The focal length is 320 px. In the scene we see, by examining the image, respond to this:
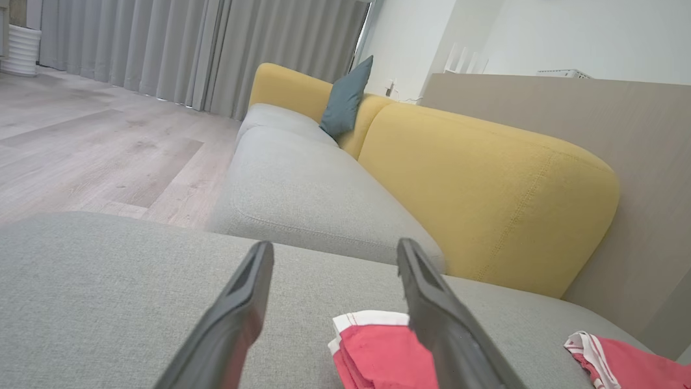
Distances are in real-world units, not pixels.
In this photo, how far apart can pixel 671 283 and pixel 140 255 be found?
0.99m

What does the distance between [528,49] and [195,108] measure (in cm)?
307.9

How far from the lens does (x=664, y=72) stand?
102.1cm

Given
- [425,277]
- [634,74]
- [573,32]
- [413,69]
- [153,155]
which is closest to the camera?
[425,277]

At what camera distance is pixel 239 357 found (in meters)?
0.07

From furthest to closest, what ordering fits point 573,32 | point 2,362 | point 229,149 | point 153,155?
1. point 229,149
2. point 153,155
3. point 573,32
4. point 2,362

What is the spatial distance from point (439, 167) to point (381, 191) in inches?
8.03

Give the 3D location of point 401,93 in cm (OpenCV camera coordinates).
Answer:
(37.8, -68.4, 224.2)

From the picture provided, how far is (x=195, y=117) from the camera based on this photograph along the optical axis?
119.79 inches

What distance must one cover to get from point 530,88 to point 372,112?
809mm

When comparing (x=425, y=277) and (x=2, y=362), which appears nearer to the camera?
(x=425, y=277)

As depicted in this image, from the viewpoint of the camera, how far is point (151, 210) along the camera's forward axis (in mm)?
1162

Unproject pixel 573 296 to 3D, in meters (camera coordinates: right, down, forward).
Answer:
(0.605, 0.271, 0.828)

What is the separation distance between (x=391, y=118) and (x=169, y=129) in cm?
173.1

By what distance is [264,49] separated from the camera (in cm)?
348.5

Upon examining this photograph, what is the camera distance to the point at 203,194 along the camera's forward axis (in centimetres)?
145.6

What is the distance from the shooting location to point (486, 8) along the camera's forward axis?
6.178ft

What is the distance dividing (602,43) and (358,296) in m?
1.47

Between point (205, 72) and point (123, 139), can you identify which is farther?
point (205, 72)

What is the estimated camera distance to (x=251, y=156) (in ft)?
3.26

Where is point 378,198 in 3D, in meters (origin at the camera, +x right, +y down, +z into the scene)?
(0.098, 0.012, 0.975)

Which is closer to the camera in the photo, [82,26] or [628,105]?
[628,105]

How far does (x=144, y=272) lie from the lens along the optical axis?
1.048ft
